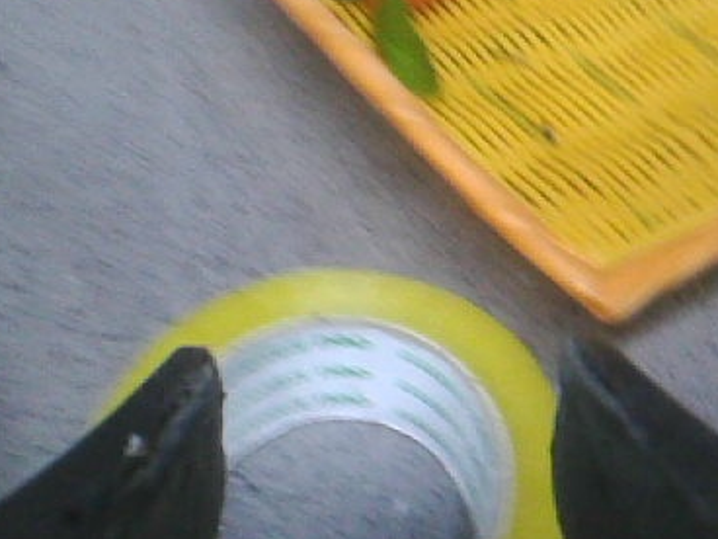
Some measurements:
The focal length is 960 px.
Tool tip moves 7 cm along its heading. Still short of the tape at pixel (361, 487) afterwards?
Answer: Yes
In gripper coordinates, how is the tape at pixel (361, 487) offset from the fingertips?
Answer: Left 0.4 cm / down 10.0 cm / forward 12.2 cm
